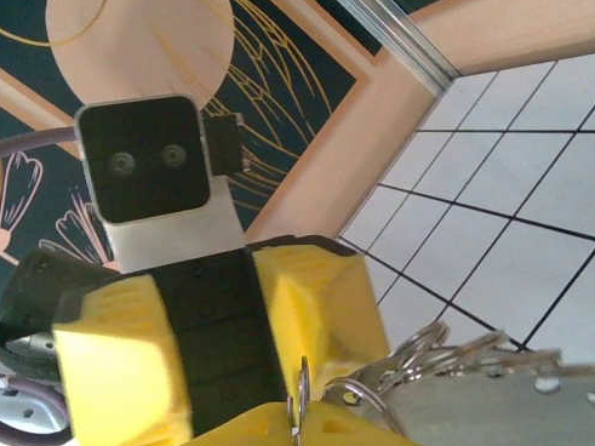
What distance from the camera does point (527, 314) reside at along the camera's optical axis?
0.377 metres

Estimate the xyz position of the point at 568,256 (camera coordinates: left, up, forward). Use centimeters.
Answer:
(-21.4, -2.6, 37.9)

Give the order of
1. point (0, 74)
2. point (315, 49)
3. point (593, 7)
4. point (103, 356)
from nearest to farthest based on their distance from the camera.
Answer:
point (103, 356), point (593, 7), point (0, 74), point (315, 49)

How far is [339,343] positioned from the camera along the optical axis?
10.5 cm

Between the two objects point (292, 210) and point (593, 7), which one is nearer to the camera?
point (593, 7)

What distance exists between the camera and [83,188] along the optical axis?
69.2 centimetres

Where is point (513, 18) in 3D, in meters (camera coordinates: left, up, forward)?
(-0.255, 0.241, 0.584)

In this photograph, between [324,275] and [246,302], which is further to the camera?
[246,302]

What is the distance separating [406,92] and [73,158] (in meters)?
0.524

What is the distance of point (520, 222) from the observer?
44.7cm

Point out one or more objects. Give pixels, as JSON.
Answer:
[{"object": "keyring", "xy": [379, 402]}, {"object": "small split ring", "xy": [297, 396]}]

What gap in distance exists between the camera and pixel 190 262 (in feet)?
0.565

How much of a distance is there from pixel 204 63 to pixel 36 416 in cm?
56.0

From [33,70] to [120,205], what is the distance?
1.966 feet

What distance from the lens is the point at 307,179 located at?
2.547 ft

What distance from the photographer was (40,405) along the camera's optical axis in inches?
10.71

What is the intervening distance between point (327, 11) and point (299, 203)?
0.292m

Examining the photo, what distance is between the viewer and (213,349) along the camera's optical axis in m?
0.168
